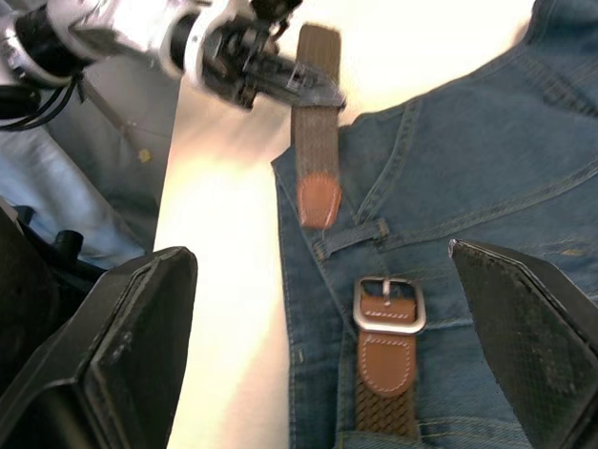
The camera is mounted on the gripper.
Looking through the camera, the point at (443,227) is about 26.8cm away.
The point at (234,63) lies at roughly 25.5cm from the camera.
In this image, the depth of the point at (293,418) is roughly 21.8cm.
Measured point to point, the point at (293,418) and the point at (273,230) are 15.3cm apart.
